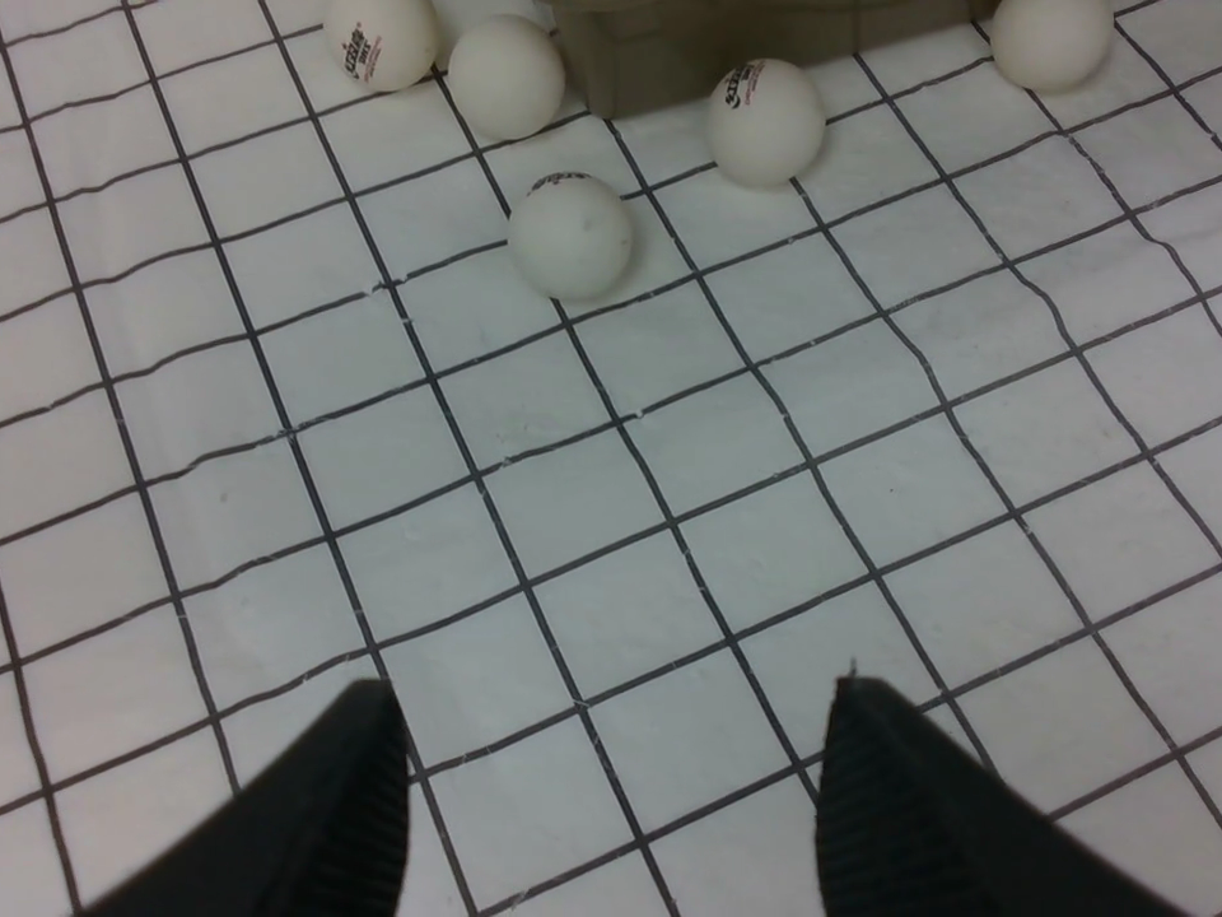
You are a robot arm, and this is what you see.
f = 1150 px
the white table tennis ball seen at (x=766, y=112) width estimate: 0.04 m
range the box seen at (x=653, y=49) to the white table tennis ball seen at (x=766, y=112): 0.04 m
depth to the white table tennis ball seen at (x=766, y=112): 0.37 m
